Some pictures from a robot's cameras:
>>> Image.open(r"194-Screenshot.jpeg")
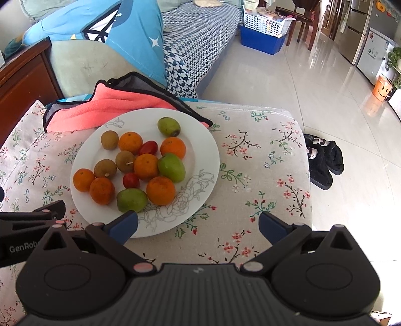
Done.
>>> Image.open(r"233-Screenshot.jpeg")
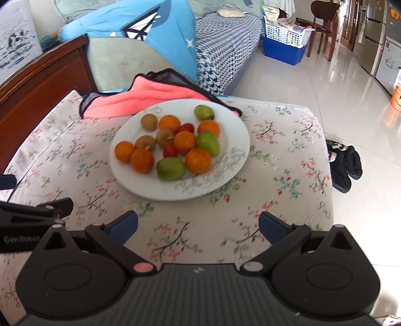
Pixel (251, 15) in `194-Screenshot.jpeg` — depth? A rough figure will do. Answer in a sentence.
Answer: The depth at pixel (251, 15) in `194-Screenshot.jpeg` is 43 inches.
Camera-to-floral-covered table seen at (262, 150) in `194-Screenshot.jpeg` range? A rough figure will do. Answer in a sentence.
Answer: From where the picture was taken, the floral-covered table seen at (262, 150) in `194-Screenshot.jpeg` is about 10 inches away.
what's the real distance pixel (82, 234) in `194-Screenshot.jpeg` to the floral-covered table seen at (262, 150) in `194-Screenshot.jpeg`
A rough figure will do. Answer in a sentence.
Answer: The 3D distance between pixel (82, 234) in `194-Screenshot.jpeg` and the floral-covered table seen at (262, 150) in `194-Screenshot.jpeg` comes to 10 inches.
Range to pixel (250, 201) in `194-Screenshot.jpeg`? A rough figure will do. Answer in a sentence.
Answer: In camera coordinates, pixel (250, 201) in `194-Screenshot.jpeg` has a depth of 9 inches.
